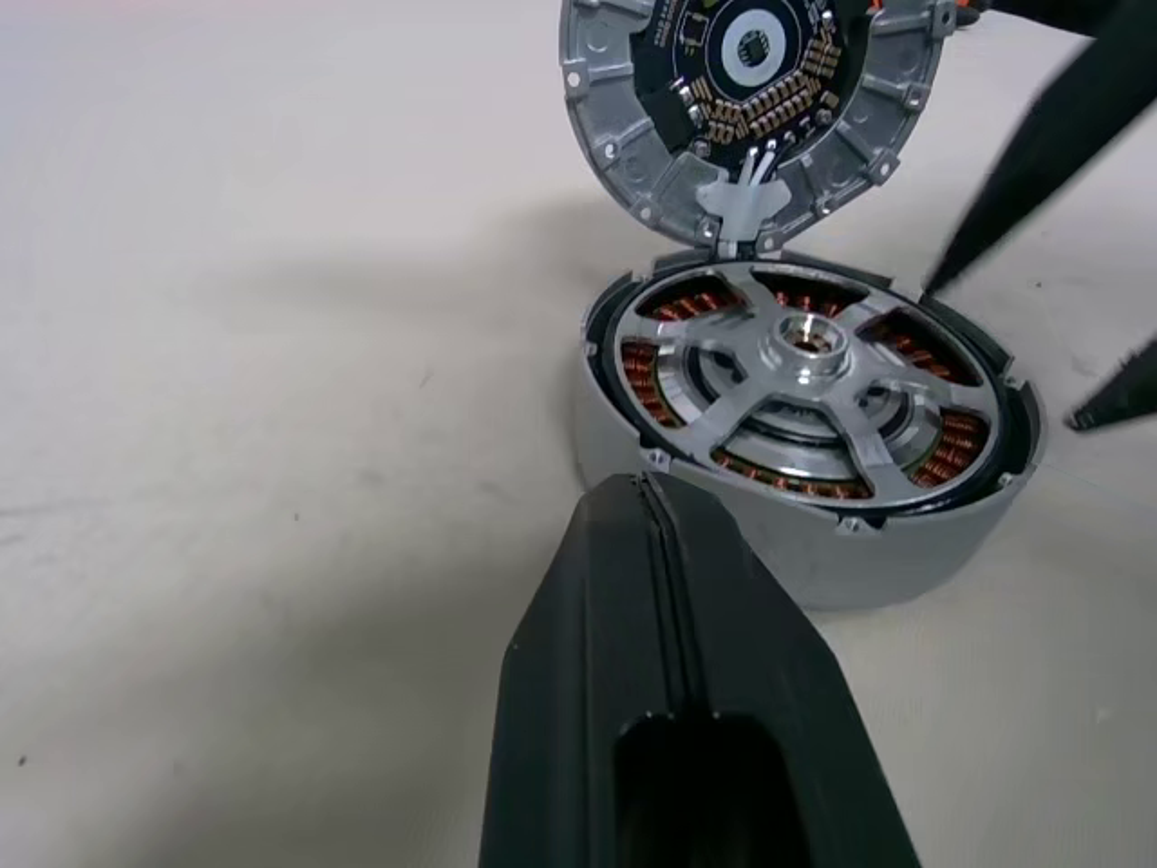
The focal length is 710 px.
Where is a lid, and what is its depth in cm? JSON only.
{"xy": [733, 122], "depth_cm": 16.3}
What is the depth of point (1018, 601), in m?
0.14
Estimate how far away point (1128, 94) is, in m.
0.12
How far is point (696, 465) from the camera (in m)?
0.12
